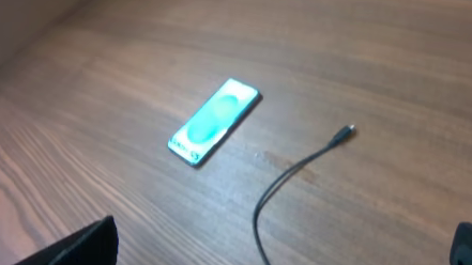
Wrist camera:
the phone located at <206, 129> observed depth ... 20 inches
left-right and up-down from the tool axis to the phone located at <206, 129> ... left: 5 inches, down: 6 inches
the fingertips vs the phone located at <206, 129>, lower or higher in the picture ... lower
